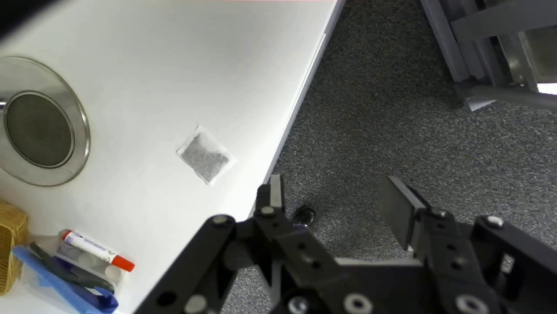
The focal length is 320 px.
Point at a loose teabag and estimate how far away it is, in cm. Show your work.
Location: (206, 156)
Opposite edges: (188, 138), (223, 173)
Span in pixels = sqrt((223 - 188)^2 + (173 - 138)^2) = 49 px
Actual span ≈ 7.7 cm
Depth = focal length * actual span / span in pixels = 320 * 7.7 / 49 = 50.3 cm
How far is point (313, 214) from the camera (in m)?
1.51
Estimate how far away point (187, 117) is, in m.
0.48
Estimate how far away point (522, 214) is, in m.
1.44
